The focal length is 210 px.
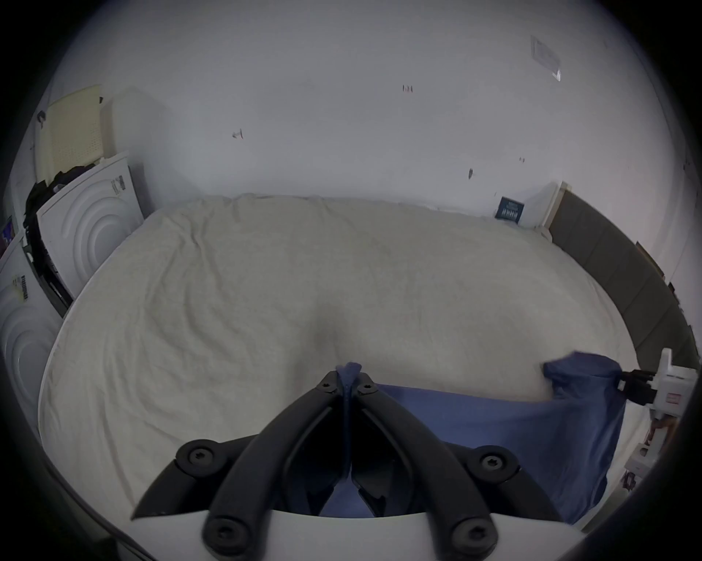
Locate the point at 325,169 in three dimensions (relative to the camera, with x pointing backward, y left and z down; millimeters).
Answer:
(-741, 101, -443)

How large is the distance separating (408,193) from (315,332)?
28.97 inches

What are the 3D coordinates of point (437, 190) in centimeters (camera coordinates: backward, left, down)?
(-79.9, -37.1, -39.4)

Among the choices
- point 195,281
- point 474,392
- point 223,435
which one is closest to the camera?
point 223,435

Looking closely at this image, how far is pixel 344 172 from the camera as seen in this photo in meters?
0.753

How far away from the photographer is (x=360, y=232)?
0.558m

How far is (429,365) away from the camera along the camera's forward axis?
11.30 inches

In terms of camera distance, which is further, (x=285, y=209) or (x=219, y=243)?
(x=285, y=209)

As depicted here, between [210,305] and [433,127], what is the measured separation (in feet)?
2.984

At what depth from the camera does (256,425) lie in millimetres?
202

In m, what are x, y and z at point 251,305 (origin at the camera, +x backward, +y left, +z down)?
(-0.338, 0.176, 0.042)

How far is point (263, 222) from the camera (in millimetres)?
561

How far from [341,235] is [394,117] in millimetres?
524

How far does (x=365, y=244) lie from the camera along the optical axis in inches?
20.25

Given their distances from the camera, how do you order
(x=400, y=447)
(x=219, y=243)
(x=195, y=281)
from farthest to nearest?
(x=219, y=243) > (x=195, y=281) > (x=400, y=447)

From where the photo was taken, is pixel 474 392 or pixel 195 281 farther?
pixel 195 281

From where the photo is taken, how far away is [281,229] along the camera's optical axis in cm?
53.7

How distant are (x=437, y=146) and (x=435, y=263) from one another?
54.4 cm

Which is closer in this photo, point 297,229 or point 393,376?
point 393,376

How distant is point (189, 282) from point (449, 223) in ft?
2.658

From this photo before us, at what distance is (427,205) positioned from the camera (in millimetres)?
844

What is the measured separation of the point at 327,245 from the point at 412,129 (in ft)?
1.924

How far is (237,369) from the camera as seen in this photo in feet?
0.828
